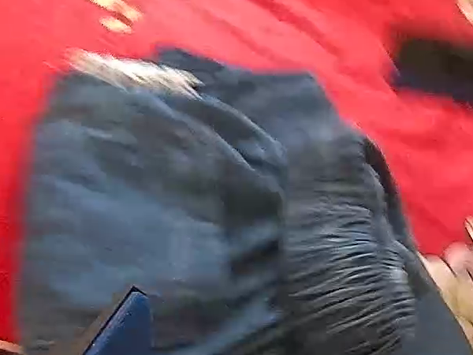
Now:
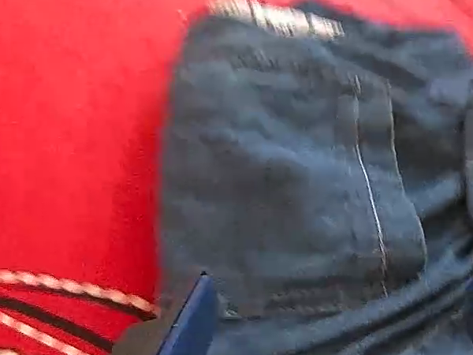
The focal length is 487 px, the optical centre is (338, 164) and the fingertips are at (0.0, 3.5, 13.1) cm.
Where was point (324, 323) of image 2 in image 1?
out of view
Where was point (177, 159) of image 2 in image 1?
[43, 212]
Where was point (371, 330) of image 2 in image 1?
out of view
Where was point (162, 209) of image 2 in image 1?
[29, 260]
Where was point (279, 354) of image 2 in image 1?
out of view
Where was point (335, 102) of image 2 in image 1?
[172, 155]
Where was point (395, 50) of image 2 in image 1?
[248, 96]
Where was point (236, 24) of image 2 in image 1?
[91, 81]
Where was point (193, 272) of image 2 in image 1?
[56, 317]
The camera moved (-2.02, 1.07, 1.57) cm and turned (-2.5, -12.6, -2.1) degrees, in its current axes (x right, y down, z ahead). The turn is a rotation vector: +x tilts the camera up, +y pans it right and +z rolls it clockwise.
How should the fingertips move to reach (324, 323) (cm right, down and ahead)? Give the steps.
Same point in image 1: out of view, so can't triangulate
Depth by eye ~ 13.5 cm
Right of the camera ~ -0.4 cm
Down from the camera ~ 4.6 cm
Offset = (right, down, depth) - fingertips = (-0.4, 4.6, 13.5) - (0.0, 3.5, 13.1) = (-0.4, 1.1, 0.4) cm
Between the fingers? maybe
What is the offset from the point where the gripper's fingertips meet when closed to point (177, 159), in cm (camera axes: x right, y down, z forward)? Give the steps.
Same point in image 1: (43, 212)
Lens distortion: too large to triangulate
Depth by eye ~ 16.4 cm
Right of the camera ~ -5.6 cm
Down from the camera ~ -0.2 cm
Offset = (right, down, depth) - fingertips = (-5.6, -0.2, 16.4) - (0.0, 3.5, 13.1) = (-5.6, -3.7, 3.3) cm
Between the fingers? no
